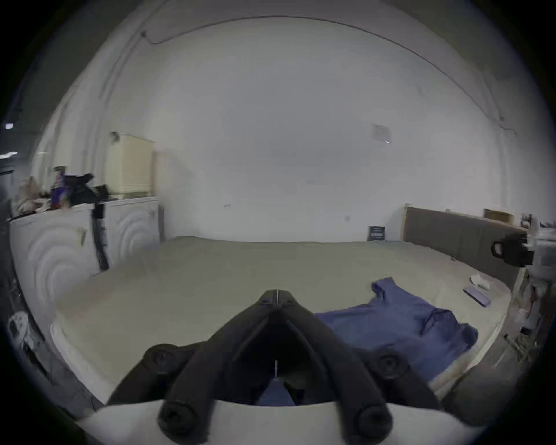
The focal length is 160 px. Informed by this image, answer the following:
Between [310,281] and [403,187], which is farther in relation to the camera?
[403,187]

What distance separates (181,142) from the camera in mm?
1164

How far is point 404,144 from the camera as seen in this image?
3.755 ft

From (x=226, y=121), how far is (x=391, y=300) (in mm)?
1535

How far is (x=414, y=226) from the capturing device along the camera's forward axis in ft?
3.493

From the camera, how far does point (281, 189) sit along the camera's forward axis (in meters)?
1.228

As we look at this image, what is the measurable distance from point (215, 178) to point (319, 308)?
1157 millimetres

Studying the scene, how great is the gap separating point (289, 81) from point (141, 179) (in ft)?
4.915

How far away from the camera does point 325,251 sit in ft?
3.389

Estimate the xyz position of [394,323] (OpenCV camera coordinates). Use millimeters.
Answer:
(331, 286, 334)

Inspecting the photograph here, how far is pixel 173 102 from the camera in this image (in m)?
1.092

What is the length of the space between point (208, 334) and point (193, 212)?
1.124 metres

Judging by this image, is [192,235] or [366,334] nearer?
[366,334]

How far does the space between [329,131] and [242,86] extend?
0.858 m

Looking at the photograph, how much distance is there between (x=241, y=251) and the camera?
1022 mm

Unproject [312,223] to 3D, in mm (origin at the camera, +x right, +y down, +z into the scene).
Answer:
(265, 0, 1264)

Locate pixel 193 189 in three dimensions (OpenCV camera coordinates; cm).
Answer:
(-69.8, -27.5, 122.6)

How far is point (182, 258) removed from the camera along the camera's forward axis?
83.3 cm

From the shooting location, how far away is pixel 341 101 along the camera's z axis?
3.621 feet

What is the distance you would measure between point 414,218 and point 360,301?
1.088m

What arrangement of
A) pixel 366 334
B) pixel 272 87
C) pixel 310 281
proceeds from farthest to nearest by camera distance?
pixel 272 87, pixel 310 281, pixel 366 334

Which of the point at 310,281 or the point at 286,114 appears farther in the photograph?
the point at 286,114

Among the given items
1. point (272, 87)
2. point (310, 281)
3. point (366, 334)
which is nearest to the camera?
point (366, 334)
